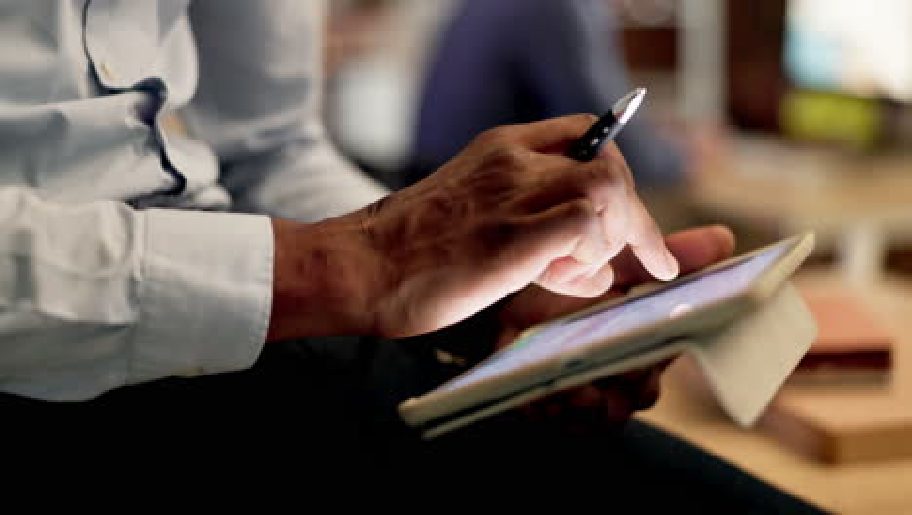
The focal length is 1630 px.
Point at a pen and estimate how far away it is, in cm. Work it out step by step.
Pixel: (607, 127)
Opposite edges: (575, 158), (644, 88)
Span in the image = sqrt((644 - 575)^2 + (158 - 88)^2) = 98 px
Real span: about 5.3 cm
Distance from the camera = focal length * real span / span in the image = 1630 * 5.3 / 98 = 88.2 cm
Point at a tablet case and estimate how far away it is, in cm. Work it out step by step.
Pixel: (720, 359)
Opposite edges: (423, 430), (813, 336)
Span in the image = sqrt((813 - 423)^2 + (430 - 336)^2) = 401 px
Real span: about 19.8 cm
Distance from the camera = focal length * real span / span in the image = 1630 * 19.8 / 401 = 80.5 cm
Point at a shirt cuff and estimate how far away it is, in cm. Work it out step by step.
Pixel: (201, 293)
Opposite edges: (172, 375), (228, 213)
Span in the image = sqrt((228 - 172)^2 + (375 - 213)^2) = 171 px
Real span: about 9.0 cm
Distance from the camera = focal length * real span / span in the image = 1630 * 9.0 / 171 = 85.8 cm
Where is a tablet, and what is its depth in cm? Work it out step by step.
Pixel: (608, 338)
Opposite edges: (406, 420), (811, 248)
Span in the image = sqrt((811 - 406)^2 + (420 - 248)^2) = 440 px
Real span: about 21.4 cm
Distance from the camera = focal length * real span / span in the image = 1630 * 21.4 / 440 = 79.3 cm
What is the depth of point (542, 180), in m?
0.857
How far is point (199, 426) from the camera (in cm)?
93.2
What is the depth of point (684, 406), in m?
1.205
